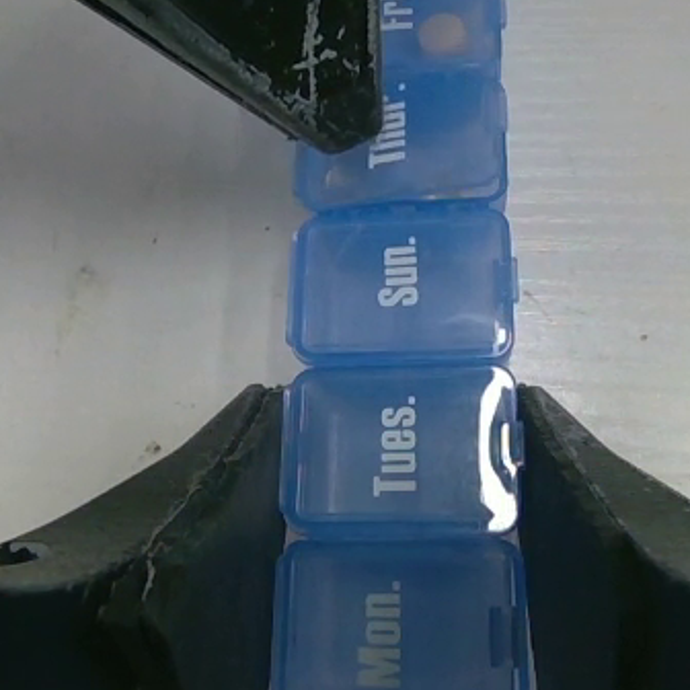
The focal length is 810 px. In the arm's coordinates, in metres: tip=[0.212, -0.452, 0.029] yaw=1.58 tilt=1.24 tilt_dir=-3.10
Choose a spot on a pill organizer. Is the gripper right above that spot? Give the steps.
Pill organizer: pixel (399, 282)
Where the gripper would land: (403, 407)
Error right in the image ≈ 0.001 m
Error up in the image ≈ 0.018 m
Image right, in the arm's axes = (cos(yaw), sin(yaw)) = (cos(1.58), sin(1.58)) = (-0.009, 1.000)
Image up, in the arm's axes = (-sin(yaw), cos(yaw)) = (-1.000, -0.009)
Move = error right · image right + error up · image up = 0.001 · (-0.009, 1.000) + 0.018 · (-1.000, -0.009) = (-0.018, 0.001) m
Goal = tip + move = (0.212, -0.452) + (-0.018, 0.001) = (0.194, -0.451) m
Distance to move = √((-0.018)² + 0.001²) = 0.018 m
Lined up (within 0.02 m)? 0.018 < 0.02, so yes
